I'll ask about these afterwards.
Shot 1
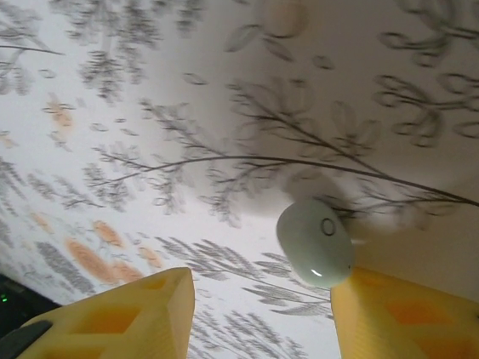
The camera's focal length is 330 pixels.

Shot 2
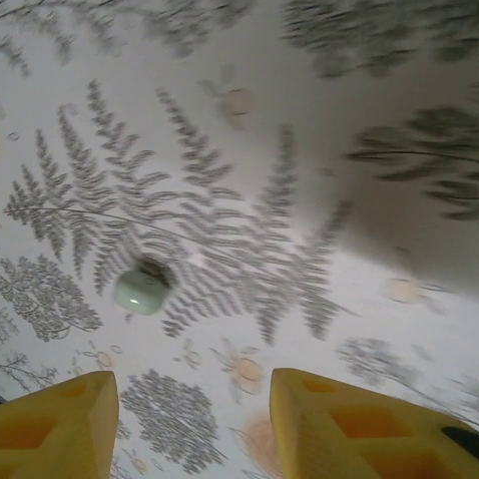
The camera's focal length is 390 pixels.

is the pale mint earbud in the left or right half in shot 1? Right
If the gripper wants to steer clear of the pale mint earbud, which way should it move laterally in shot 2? Right
